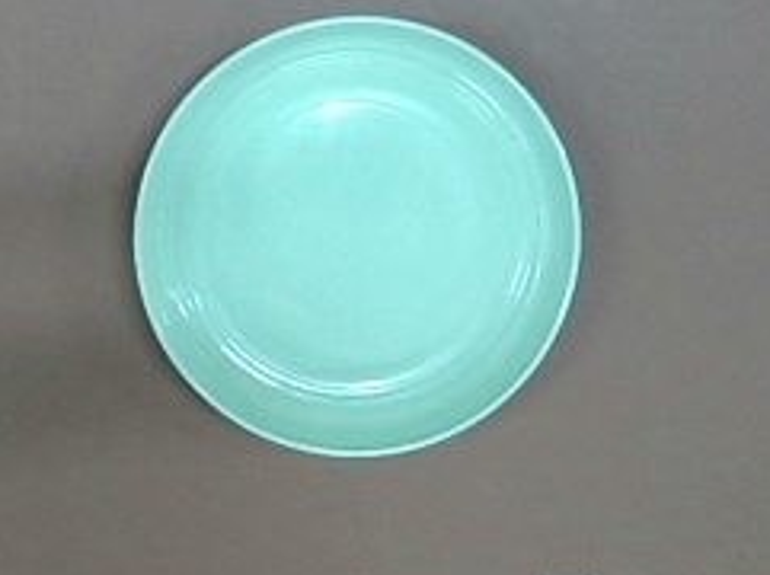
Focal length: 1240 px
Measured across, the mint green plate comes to 7.8 inches.
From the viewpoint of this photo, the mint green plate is 22.5 inches away.
